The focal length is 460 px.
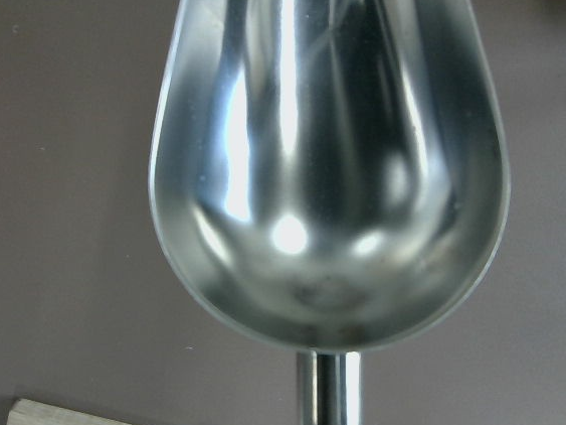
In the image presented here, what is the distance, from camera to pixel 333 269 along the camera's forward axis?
0.464ft

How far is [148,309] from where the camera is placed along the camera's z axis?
40.0cm

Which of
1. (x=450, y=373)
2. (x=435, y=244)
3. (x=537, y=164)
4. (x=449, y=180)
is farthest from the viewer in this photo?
(x=450, y=373)

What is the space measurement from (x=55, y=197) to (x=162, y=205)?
0.881 feet

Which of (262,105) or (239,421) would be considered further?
(239,421)

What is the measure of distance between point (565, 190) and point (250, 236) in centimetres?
34.3

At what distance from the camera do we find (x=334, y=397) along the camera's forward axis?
108 millimetres

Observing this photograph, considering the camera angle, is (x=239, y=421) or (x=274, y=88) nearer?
(x=274, y=88)

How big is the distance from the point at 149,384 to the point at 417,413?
0.826 feet

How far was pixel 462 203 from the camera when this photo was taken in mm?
204

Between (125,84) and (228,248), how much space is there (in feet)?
0.826

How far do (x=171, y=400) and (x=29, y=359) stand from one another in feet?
0.425

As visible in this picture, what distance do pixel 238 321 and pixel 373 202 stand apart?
0.058 m

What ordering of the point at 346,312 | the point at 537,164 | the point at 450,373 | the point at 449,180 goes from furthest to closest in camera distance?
the point at 450,373
the point at 537,164
the point at 449,180
the point at 346,312

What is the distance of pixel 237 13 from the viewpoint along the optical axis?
0.175 metres

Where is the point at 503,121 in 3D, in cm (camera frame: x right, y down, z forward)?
(17.2, -7.1, 36.3)

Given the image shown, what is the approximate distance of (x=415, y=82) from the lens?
186mm

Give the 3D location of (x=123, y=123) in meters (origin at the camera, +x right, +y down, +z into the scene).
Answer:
(-0.121, -0.068, 0.353)

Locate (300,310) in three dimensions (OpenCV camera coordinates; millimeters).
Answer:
(5, 29, 137)

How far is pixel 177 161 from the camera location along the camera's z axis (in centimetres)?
14.0

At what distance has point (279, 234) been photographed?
0.141m

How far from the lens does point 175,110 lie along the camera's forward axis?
0.482 ft

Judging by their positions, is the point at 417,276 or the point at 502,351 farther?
the point at 502,351
